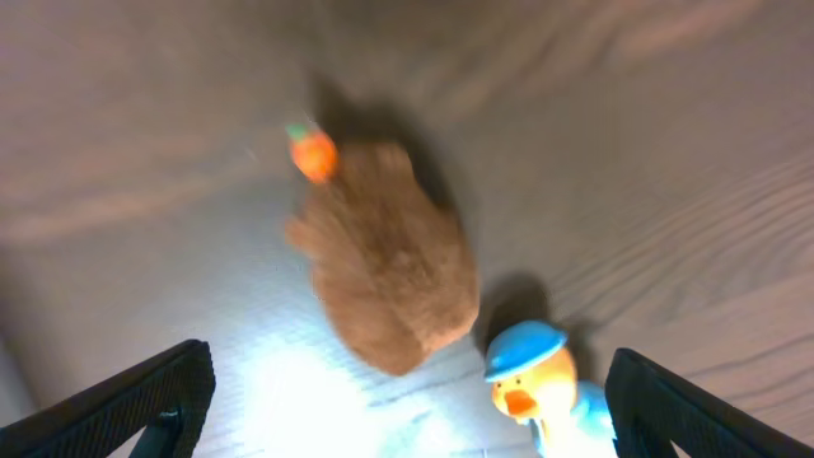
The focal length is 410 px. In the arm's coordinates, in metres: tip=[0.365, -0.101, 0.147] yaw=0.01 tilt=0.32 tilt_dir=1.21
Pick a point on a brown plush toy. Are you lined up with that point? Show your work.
Brown plush toy: at (383, 242)
Going straight down, the gripper lands at: (381, 287)
Gap right in the picture: about 0.001 m
Gap up in the picture: about 0.018 m
Picture right, in the arm's axes = (cos(yaw), sin(yaw)) = (cos(0.01), sin(0.01)) = (1.000, 0.010)
Picture up, in the arm's axes = (-sin(yaw), cos(yaw)) = (-0.010, 1.000)
Move = gap right * picture right + gap up * picture up = 0.001 * (1.000, 0.010) + 0.018 * (-0.010, 1.000) = (0.001, 0.018) m
Target = tip + move = (0.365, -0.101) + (0.001, 0.018) = (0.366, -0.083) m
Distance to move = sqrt(0.001^2 + 0.018^2) = 0.018 m
Lined up (within 0.02 m)? 0.018 < 0.02, so yes
